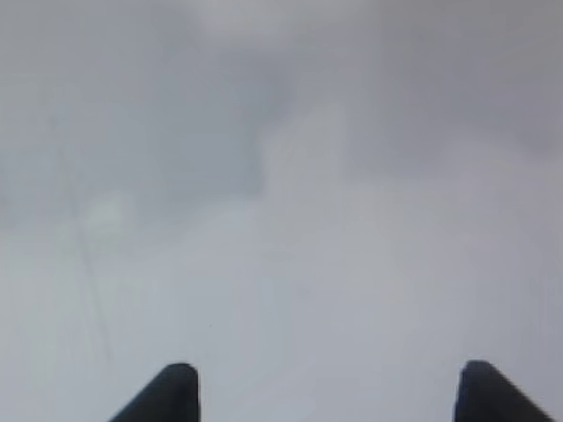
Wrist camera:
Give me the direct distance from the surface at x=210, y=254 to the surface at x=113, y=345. I'd say 4.1 cm.
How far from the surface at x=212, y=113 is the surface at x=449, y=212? Just about 8.1 cm.
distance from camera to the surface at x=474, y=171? The surface at x=474, y=171 sits about 21.0 cm away.
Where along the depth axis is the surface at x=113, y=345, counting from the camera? Looks like 20.9 cm.
